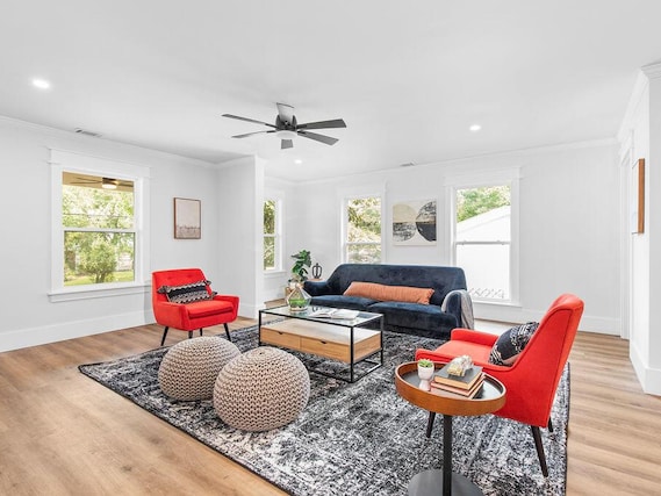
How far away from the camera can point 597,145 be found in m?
4.64

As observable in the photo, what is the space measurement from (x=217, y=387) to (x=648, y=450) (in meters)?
2.67

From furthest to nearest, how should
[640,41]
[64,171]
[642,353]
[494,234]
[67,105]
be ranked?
[494,234], [64,171], [67,105], [642,353], [640,41]

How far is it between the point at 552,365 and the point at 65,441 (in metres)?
2.86

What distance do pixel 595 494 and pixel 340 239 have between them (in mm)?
5883

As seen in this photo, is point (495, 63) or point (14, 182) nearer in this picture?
point (495, 63)

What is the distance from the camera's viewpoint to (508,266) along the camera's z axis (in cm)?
540

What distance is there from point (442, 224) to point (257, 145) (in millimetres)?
3264

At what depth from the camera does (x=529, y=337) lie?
194 centimetres

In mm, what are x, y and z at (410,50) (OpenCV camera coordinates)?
(593, -1452, 2574)

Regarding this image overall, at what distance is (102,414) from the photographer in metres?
2.58

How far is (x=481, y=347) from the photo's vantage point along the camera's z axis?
2500 mm

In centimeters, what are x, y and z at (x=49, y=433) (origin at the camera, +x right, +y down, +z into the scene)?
(-180, 120, 234)

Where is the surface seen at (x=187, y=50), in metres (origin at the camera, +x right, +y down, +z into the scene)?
(-1.04, -1.45, 2.63)

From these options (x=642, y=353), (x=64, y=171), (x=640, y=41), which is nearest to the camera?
(x=640, y=41)

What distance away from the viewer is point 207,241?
619 centimetres

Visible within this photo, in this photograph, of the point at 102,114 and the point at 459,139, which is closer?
the point at 102,114

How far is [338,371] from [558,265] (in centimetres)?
367

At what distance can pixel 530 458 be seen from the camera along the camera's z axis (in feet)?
6.37

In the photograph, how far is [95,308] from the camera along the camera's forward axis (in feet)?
16.0

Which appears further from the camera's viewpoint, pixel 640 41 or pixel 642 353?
pixel 642 353

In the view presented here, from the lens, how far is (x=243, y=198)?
5.92 m

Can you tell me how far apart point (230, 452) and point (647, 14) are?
3.67 meters
